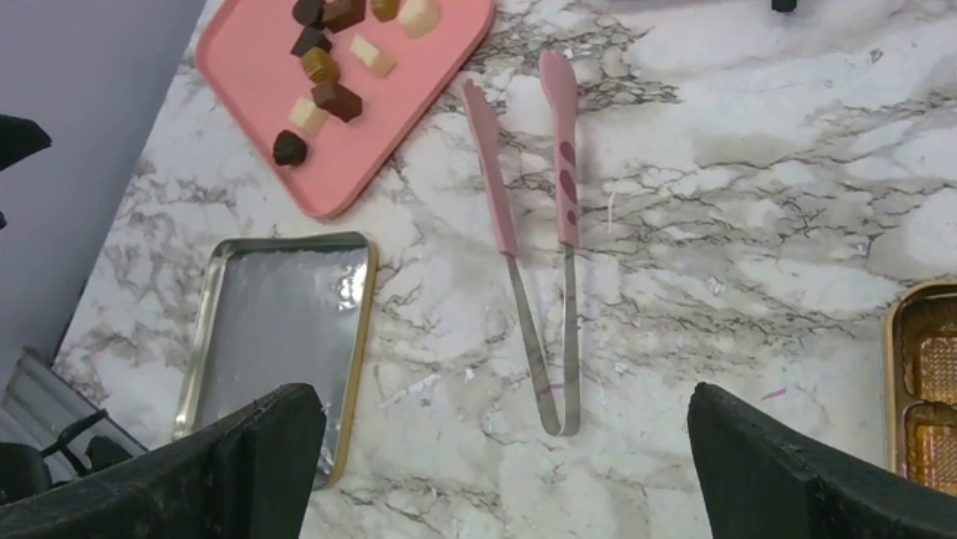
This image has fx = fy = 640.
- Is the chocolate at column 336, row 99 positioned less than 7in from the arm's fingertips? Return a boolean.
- False
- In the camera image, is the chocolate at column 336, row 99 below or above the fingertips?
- Above
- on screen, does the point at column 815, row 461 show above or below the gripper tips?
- Below
